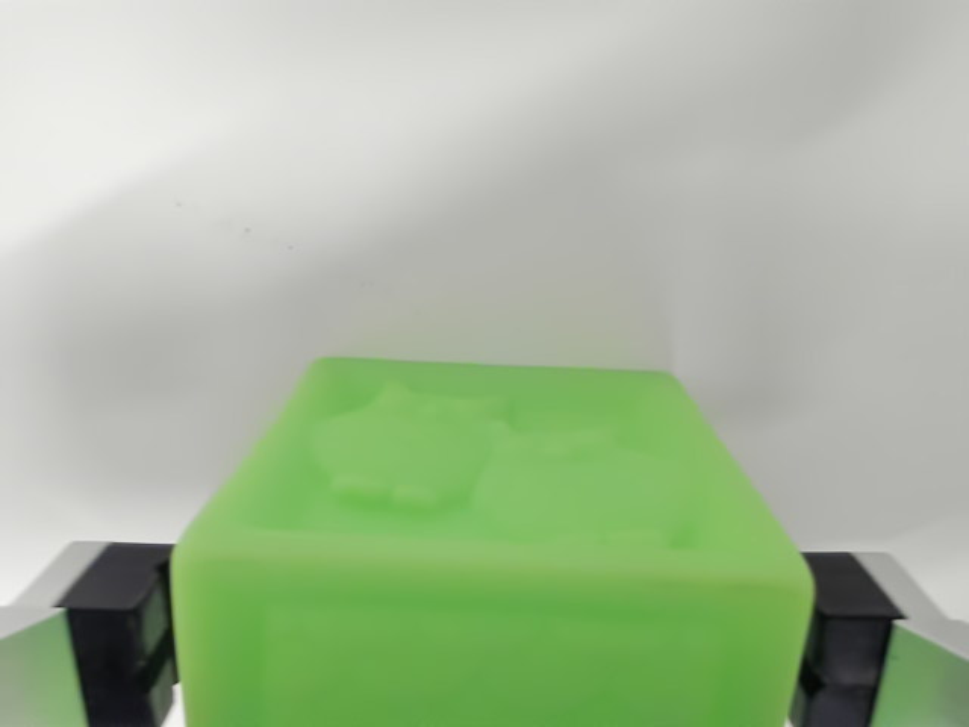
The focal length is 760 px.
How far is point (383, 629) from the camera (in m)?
0.069
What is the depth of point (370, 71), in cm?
10.0
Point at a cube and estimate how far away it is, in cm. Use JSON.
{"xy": [448, 544], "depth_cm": 7.0}
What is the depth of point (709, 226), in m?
0.105
